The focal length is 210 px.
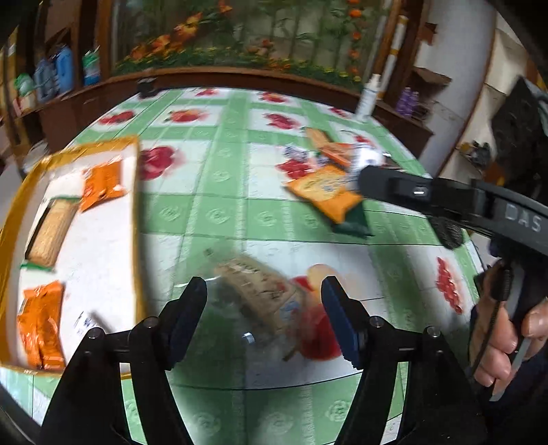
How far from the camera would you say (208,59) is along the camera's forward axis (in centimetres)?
94.6

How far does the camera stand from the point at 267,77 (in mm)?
1019

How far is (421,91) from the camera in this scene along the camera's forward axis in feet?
3.283

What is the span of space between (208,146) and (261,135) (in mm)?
102

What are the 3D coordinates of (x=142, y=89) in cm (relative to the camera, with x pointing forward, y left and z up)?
(44.3, 34.8, 39.1)

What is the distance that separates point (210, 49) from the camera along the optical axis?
0.910 m

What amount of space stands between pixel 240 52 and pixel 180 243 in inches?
50.87

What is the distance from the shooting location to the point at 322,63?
3.371 ft

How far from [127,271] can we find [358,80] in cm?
155.8

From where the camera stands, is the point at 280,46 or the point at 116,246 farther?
the point at 280,46

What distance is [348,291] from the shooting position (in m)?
0.182

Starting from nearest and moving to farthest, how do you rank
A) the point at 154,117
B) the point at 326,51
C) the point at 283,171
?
the point at 283,171, the point at 154,117, the point at 326,51

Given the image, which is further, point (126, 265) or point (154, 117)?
point (154, 117)

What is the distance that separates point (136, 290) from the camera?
0.393 ft

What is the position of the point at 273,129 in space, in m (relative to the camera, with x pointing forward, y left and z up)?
(0.384, -0.020, 0.187)

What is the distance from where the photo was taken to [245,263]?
176 mm

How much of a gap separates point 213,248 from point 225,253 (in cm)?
1.2

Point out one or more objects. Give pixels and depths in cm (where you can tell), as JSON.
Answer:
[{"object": "green checked fruit-print cloth", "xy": [219, 178], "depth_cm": 25.6}, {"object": "yellow-rimmed white tray", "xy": [135, 212], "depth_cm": 16.0}, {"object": "cracker pack", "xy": [51, 233]}, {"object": "clear-wrapped brown pastry pack", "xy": [257, 291]}]
